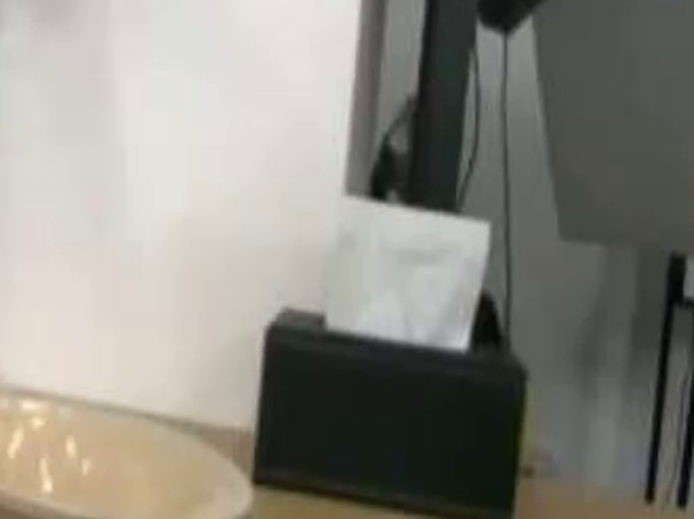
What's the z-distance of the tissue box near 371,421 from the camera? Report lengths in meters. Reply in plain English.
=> I'd say 0.780 m.
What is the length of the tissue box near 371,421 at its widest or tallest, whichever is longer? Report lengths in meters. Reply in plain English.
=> Around 0.199 m, longest side.
